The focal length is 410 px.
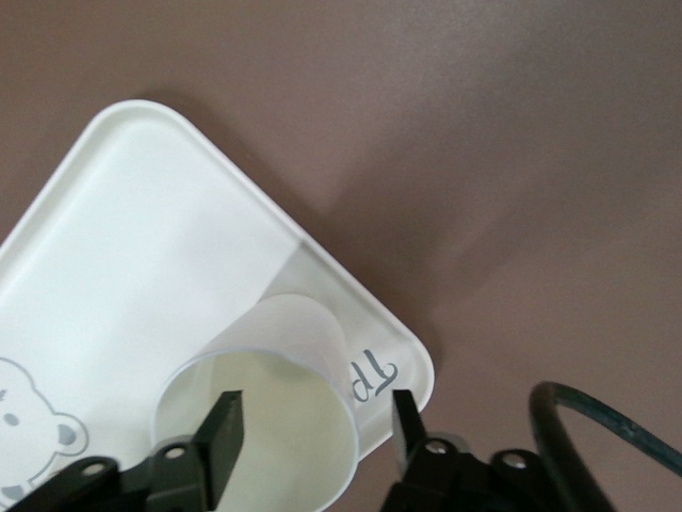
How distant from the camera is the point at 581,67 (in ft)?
0.617

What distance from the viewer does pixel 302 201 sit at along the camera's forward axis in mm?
212

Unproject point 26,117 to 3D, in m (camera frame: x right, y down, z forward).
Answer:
(-0.162, -0.072, 0.209)

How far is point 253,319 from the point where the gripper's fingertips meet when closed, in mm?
48

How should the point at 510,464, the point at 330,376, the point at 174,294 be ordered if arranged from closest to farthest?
the point at 510,464 < the point at 330,376 < the point at 174,294

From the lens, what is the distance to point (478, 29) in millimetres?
187

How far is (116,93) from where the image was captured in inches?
8.00

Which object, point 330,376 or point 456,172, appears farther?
point 456,172

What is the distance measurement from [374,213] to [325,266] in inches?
1.46

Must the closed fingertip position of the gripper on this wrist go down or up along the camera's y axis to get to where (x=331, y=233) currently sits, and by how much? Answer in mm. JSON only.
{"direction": "up", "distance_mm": 73}

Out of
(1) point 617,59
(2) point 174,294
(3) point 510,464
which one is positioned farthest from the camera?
(2) point 174,294

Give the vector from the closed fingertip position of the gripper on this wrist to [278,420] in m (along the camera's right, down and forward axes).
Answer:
(-0.020, 0.019, 0.034)

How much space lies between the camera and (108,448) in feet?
0.847

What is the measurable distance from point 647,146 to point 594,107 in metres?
0.033

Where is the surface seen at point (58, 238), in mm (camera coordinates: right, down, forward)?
(-154, -10, 221)

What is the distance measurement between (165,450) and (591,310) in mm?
211

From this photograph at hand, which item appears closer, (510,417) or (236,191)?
(236,191)

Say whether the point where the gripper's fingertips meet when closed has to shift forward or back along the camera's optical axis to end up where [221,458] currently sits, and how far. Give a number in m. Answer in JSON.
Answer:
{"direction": "back", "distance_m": 0.034}

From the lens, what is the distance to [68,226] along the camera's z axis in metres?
0.218

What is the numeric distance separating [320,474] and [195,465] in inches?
2.73

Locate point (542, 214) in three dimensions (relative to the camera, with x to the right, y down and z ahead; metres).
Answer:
(0.100, -0.022, 0.206)

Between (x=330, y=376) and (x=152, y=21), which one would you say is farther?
(x=152, y=21)

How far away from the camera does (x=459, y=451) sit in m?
0.111

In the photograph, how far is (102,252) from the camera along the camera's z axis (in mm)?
222

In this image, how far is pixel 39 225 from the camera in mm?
215

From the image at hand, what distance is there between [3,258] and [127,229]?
68 mm

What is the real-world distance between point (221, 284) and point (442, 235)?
12.1 cm
